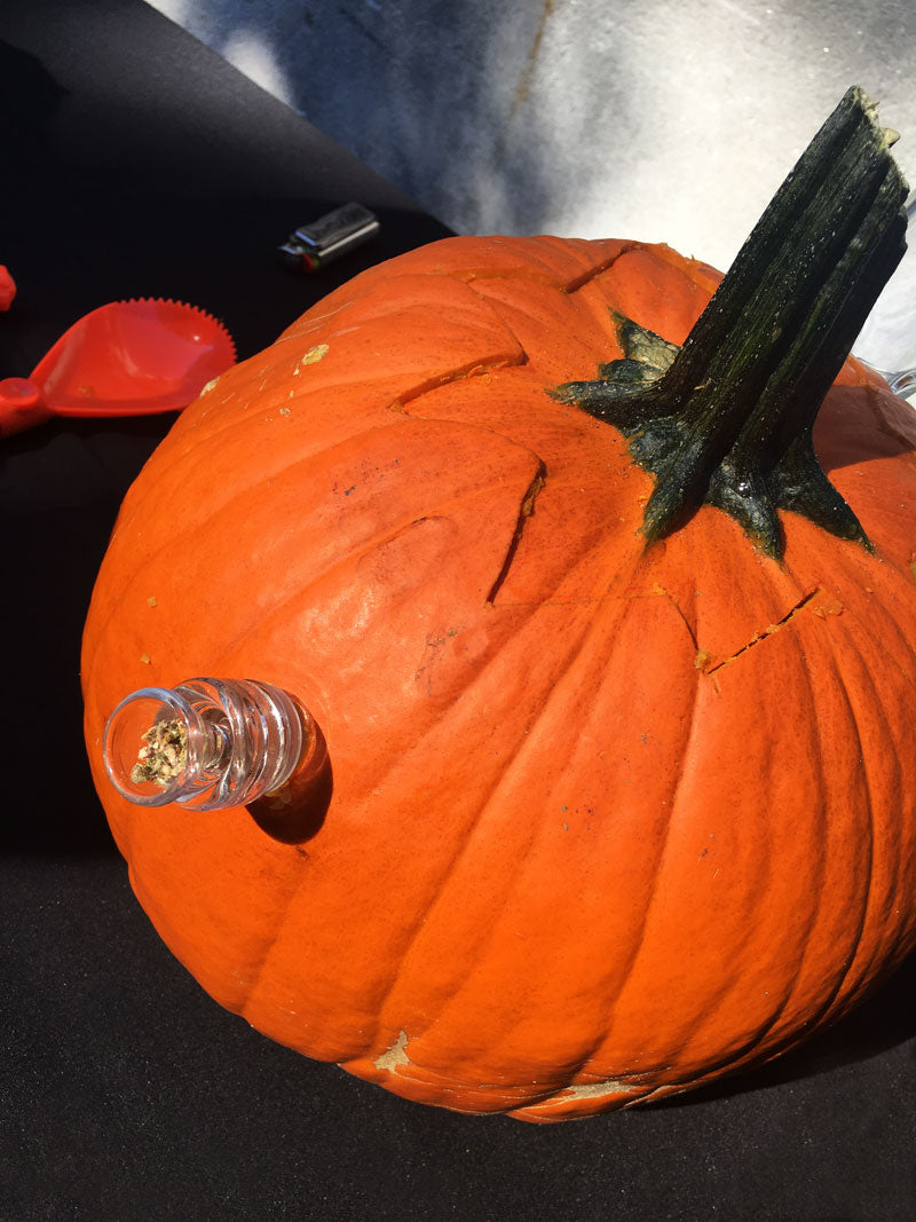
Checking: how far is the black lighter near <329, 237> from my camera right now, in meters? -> 0.800 m
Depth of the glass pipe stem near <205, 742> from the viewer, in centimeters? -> 41.7 cm
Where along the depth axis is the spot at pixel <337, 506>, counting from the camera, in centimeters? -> 45.7 cm
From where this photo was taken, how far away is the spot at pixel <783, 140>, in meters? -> 0.763 m
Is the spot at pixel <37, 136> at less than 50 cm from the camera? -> No
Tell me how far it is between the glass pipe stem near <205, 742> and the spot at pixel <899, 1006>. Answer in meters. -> 0.334 m
